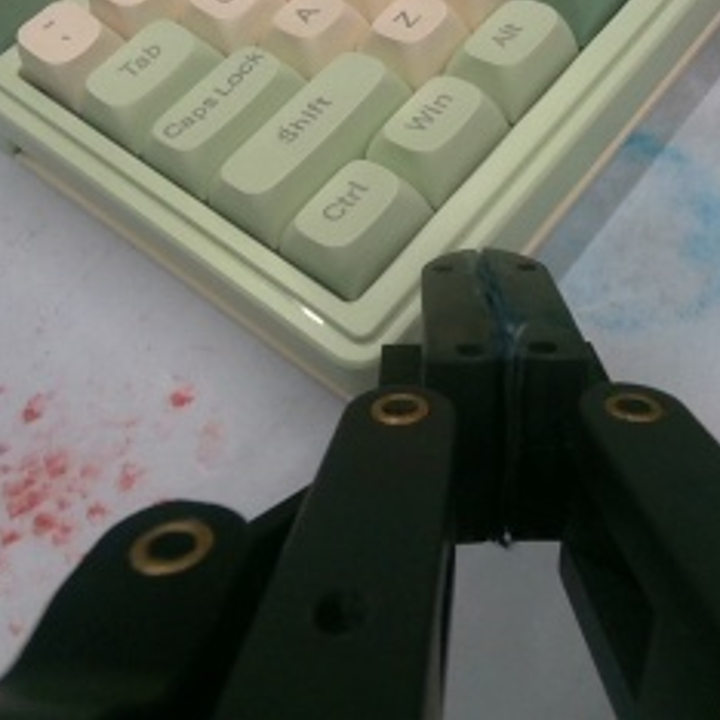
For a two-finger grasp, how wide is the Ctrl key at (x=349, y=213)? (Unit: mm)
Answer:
~23 mm.
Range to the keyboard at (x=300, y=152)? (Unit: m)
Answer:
~0.118 m.
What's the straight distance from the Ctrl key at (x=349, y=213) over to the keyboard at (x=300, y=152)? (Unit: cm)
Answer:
~1.6 cm.
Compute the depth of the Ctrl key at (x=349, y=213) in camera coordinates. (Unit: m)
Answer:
~0.112 m.
